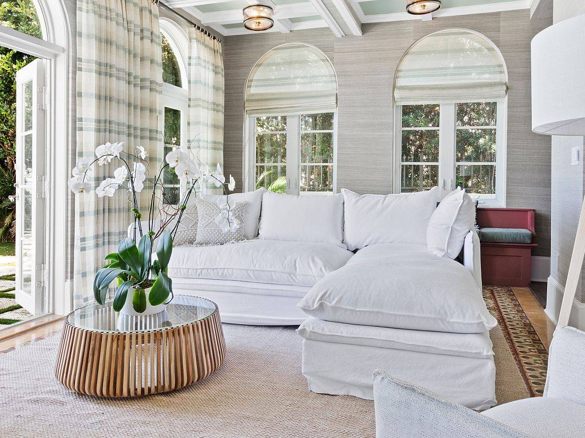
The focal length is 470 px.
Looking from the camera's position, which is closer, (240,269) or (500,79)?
(240,269)

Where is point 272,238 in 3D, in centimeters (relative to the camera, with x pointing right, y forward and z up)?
(-16, 366, -15)

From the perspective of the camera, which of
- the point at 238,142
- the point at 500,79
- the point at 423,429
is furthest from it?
the point at 238,142

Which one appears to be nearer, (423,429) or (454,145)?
(423,429)

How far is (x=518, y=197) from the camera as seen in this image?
497 centimetres

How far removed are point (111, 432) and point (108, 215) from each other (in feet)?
7.33

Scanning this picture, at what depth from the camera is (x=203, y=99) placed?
17.2ft

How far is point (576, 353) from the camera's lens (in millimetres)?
1185

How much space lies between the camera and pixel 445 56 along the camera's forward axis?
513 centimetres

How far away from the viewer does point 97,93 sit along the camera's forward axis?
3.57 metres

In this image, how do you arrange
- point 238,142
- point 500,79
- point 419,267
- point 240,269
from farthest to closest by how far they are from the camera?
point 238,142 > point 500,79 > point 240,269 > point 419,267

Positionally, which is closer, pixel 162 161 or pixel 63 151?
pixel 63 151

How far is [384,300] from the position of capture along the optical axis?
6.78ft

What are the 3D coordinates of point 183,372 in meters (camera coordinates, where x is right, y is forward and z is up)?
(-0.49, 2.14, -0.70)

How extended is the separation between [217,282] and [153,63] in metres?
2.21

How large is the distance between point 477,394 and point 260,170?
14.8 feet

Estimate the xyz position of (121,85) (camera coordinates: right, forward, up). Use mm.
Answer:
(-1382, 3808, 1087)

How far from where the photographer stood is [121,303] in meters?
2.10

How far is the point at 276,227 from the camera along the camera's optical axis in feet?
12.1

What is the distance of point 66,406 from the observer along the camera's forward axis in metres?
2.02

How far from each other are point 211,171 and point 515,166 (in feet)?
11.0

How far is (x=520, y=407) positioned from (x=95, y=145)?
333 centimetres

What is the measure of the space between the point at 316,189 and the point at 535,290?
2.69m
